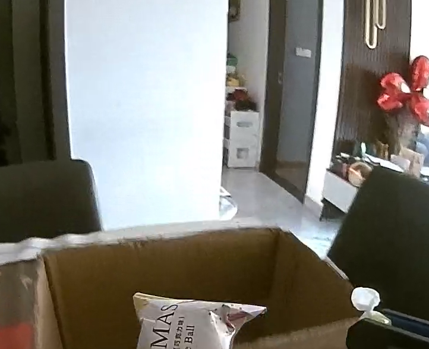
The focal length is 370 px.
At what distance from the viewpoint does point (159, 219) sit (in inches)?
59.32

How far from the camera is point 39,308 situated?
0.212 m

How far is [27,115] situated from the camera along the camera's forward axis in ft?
4.551

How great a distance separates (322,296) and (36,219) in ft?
2.025

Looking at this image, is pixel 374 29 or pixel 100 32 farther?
pixel 374 29

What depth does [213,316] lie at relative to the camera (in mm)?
111

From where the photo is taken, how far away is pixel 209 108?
4.740 feet

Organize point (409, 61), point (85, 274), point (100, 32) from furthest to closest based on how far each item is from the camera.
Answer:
point (409, 61) > point (100, 32) > point (85, 274)

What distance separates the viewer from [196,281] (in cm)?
33.5

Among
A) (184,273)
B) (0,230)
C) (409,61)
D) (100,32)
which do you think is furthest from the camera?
(409,61)

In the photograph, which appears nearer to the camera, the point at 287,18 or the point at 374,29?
the point at 374,29

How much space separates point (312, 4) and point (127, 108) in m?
2.409

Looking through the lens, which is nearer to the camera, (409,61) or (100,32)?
(100,32)

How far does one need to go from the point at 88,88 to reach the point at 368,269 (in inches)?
42.58

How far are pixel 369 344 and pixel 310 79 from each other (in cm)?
334.2

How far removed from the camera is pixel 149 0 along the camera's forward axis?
4.073ft

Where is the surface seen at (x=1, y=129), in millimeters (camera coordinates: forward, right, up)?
(1462, -942, 260)

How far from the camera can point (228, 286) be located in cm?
35.1

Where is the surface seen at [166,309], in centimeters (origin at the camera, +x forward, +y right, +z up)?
(11.4, -1.6, -4.4)

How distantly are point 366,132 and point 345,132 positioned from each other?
199 mm

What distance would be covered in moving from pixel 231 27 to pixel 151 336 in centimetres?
441.9

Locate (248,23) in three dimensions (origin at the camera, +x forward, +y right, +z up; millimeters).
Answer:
(3753, 400, 1669)

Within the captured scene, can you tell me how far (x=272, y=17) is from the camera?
10.987 feet
